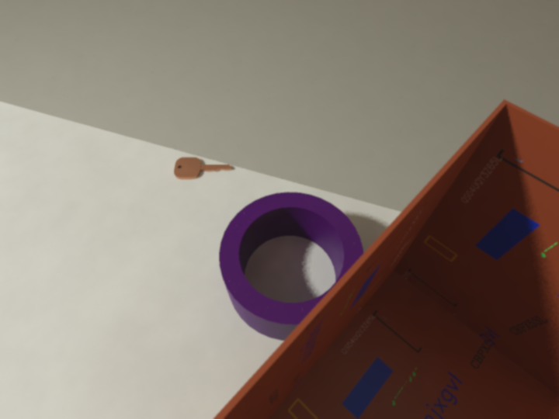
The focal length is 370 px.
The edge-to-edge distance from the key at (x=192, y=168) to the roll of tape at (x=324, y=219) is 73mm.
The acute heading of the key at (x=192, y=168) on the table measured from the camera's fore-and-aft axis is 90 deg.
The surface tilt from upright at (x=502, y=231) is 0 deg.
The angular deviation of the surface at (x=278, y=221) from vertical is 0 deg.
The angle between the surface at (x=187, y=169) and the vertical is 90 deg.
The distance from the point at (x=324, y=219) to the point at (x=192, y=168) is 153mm.
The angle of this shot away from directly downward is 32 deg.
